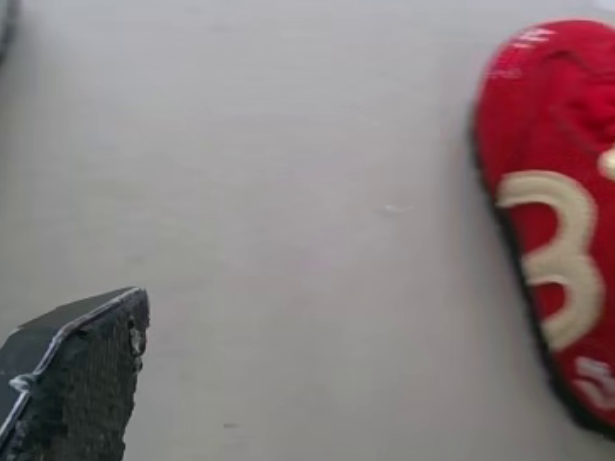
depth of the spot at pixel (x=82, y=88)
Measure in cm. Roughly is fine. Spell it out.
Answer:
twenty-five centimetres
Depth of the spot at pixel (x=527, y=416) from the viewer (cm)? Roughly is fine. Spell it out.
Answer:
twenty centimetres
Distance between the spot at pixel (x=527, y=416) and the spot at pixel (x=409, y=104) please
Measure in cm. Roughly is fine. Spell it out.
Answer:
thirteen centimetres
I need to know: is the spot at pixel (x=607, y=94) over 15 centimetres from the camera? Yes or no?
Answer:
yes
